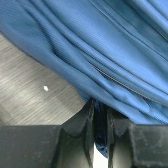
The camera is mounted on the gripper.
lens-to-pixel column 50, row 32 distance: 12.7 cm.
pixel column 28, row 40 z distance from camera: 12.9 cm.
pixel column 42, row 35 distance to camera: 13.1 cm.
